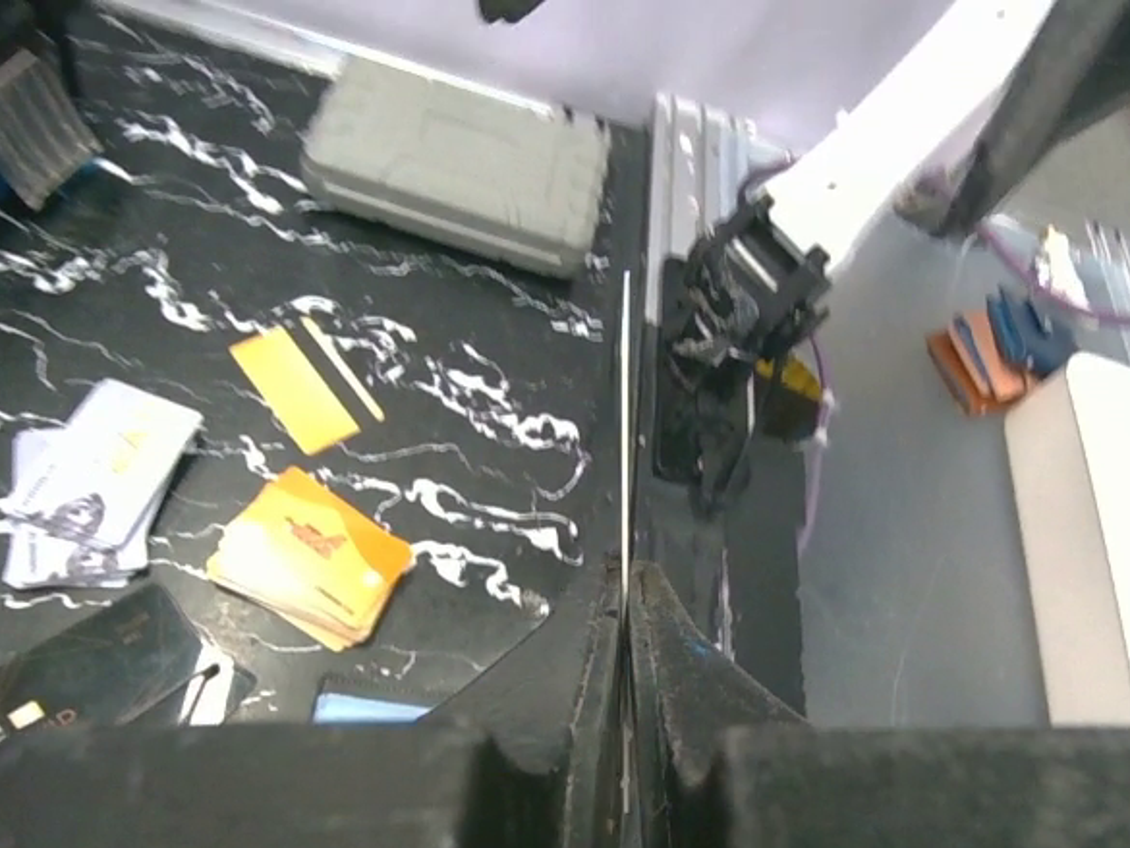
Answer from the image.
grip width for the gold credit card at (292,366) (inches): 2.1
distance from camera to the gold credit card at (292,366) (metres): 0.516
